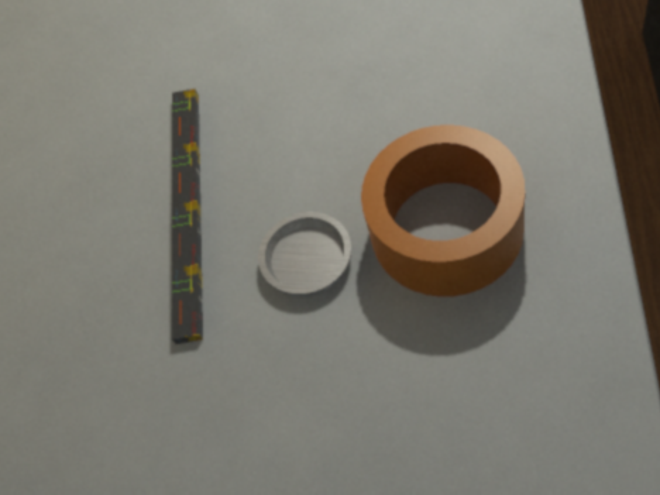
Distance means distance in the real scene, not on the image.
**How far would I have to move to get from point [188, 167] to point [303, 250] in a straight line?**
117 millimeters

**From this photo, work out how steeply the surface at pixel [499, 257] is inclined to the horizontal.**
90°

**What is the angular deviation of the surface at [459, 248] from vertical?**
90°

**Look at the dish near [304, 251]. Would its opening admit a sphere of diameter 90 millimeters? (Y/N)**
N

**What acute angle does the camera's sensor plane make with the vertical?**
58°

